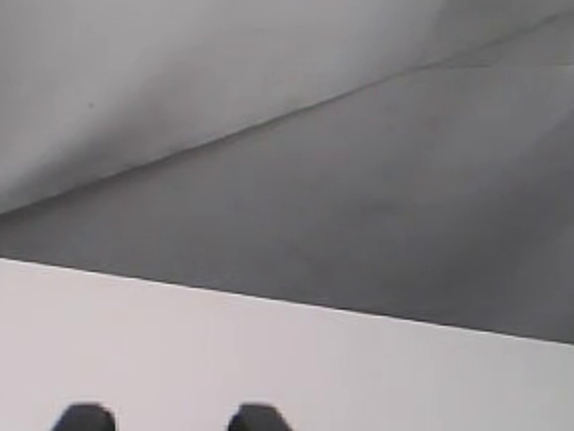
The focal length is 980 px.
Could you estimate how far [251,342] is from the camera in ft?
2.12

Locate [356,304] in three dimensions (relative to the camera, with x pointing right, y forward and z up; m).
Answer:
(0.070, 1.010, -0.091)

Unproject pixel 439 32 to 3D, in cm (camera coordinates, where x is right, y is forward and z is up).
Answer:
(13.4, 90.8, 16.2)

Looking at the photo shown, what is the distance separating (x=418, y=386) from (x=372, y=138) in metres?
0.39

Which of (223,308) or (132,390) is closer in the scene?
(132,390)

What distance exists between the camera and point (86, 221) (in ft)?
3.32

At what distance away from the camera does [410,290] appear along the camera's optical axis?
1.00 m

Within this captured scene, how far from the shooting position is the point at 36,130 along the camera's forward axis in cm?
98.7

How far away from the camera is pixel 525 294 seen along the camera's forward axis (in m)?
0.98

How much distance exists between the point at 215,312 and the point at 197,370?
8.9cm

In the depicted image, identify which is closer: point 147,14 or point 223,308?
point 223,308

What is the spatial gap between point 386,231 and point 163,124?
243mm

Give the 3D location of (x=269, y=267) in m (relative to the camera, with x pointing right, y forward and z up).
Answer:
(-0.018, 1.008, -0.053)

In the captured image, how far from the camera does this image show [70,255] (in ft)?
3.37

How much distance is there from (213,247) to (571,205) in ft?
1.12

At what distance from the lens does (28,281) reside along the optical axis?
0.71 m

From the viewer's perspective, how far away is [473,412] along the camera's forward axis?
584 millimetres

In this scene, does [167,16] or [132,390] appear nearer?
[132,390]

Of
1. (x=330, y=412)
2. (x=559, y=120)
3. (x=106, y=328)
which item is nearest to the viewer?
(x=330, y=412)

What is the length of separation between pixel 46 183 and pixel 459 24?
432 millimetres

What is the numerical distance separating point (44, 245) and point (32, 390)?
0.48 meters

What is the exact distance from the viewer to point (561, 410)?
1.953 feet

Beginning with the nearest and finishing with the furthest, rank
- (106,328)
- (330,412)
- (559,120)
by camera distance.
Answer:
1. (330,412)
2. (106,328)
3. (559,120)
